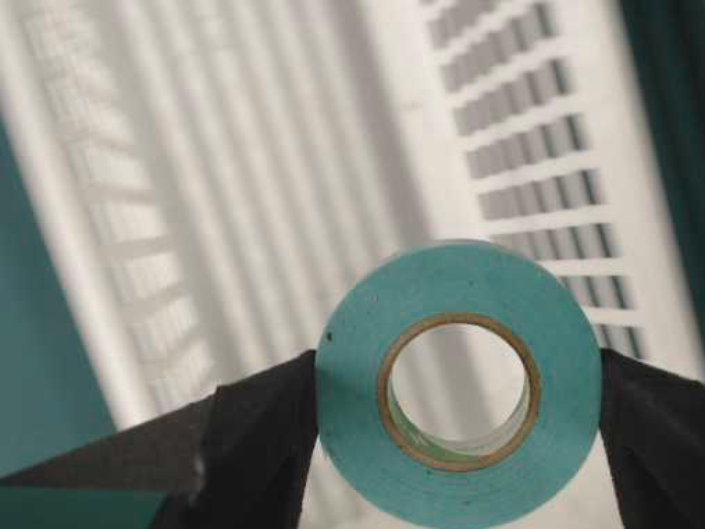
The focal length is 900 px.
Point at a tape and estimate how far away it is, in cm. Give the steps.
Location: (431, 480)
Edges: (458, 241), (458, 528)
Span in the image = 528 − 241 = 287 px
Physical span ≈ 5.1 cm
Distance = focal length × physical span / span in the image = 900 × 5.1 / 287 = 16.0 cm
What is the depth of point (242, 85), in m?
0.323
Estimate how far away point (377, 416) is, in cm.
15.7
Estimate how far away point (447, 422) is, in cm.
35.4
